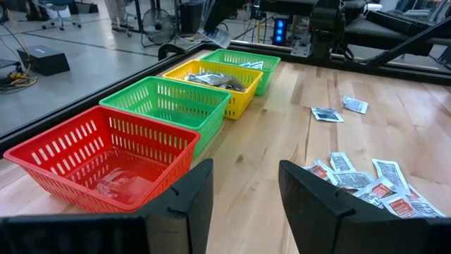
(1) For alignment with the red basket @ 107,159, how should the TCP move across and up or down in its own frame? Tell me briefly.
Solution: Go 173 millimetres to the left and 88 millimetres down.
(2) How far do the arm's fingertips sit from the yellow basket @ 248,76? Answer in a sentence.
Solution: The separation between the fingertips and the yellow basket @ 248,76 measures 394 millimetres.
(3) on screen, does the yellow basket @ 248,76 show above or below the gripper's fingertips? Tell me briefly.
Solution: In the photo, the yellow basket @ 248,76 is above the gripper's fingertips.
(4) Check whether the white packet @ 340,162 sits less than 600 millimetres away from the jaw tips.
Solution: yes
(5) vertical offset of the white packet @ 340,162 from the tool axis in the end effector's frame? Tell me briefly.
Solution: Move the gripper 100 millimetres down.
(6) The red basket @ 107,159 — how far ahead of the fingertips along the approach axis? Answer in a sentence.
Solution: Along the gripper's pointing direction, the red basket @ 107,159 lies ahead of the fingertips by 177 millimetres.
